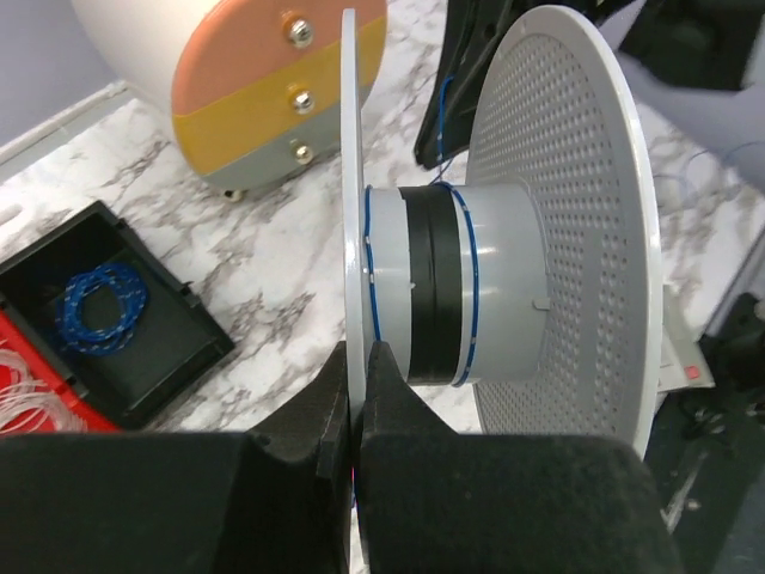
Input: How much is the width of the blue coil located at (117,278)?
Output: Around 7.4 cm
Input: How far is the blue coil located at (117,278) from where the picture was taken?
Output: Around 47.8 cm
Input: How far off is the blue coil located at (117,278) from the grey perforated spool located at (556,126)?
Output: Around 46.9 cm
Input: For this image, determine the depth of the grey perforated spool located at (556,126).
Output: Around 14.8 cm
